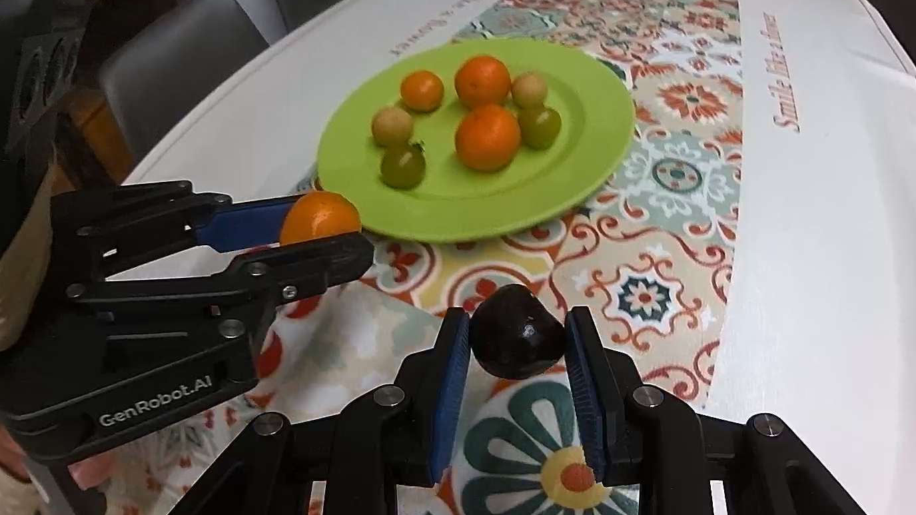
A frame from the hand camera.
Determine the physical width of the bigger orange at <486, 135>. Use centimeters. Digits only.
3.7

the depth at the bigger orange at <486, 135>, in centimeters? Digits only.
23.4

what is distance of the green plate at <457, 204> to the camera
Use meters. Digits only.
0.226

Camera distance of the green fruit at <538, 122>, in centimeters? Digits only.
24.8

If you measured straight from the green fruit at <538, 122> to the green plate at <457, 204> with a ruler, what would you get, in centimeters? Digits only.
7.1

